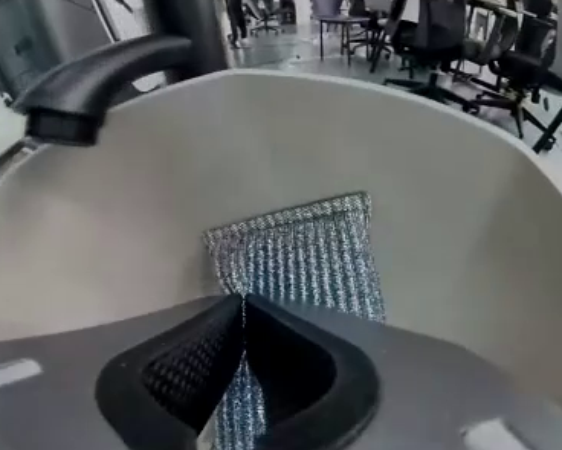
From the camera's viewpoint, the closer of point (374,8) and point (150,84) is point (150,84).
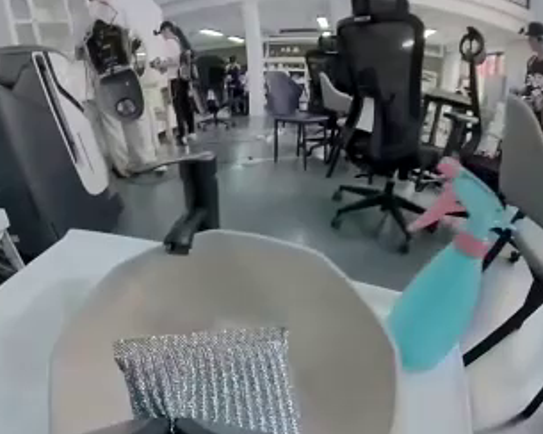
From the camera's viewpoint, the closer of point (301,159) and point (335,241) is point (335,241).
